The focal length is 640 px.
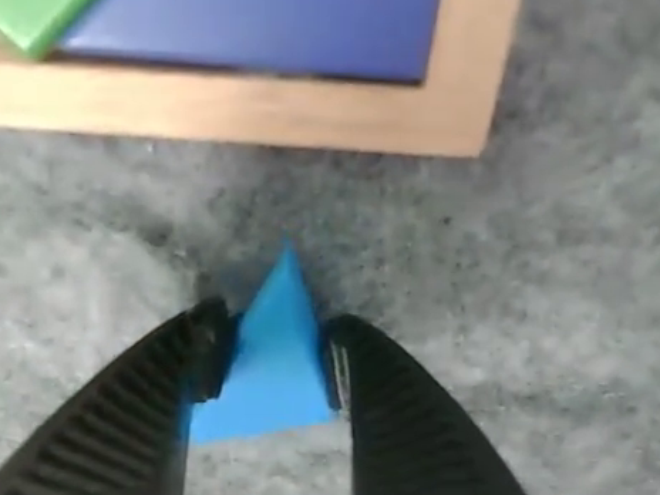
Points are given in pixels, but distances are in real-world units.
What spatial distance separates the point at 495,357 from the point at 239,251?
0.054m

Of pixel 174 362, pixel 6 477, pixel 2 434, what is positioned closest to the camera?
pixel 6 477

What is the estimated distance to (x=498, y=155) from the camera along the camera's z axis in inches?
4.08

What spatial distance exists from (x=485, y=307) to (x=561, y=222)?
21mm

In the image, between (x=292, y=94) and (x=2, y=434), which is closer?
(x=292, y=94)

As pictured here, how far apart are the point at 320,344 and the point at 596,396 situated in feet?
0.187

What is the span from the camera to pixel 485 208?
0.109 meters

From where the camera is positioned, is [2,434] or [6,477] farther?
[2,434]

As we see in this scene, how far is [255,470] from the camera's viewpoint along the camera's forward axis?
14.5cm

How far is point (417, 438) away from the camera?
0.094 meters

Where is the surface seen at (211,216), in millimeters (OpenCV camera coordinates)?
(-20, -5, 108)

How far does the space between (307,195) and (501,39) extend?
3.8 cm

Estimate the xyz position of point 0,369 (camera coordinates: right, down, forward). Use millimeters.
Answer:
(-66, 24, 126)

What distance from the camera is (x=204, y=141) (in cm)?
10.0

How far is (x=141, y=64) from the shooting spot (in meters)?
0.089

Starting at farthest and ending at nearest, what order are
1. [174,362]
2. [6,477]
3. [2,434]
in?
[2,434], [174,362], [6,477]

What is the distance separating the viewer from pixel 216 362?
0.110 metres

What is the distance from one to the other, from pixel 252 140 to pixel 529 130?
0.043 meters

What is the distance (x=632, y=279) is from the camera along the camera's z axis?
4.64 inches

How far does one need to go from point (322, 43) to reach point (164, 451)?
0.060 metres

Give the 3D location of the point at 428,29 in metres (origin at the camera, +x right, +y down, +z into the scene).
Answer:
(0.013, -0.029, 0.086)

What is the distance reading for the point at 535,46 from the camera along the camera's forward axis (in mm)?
94

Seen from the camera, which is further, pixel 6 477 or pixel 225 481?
pixel 225 481
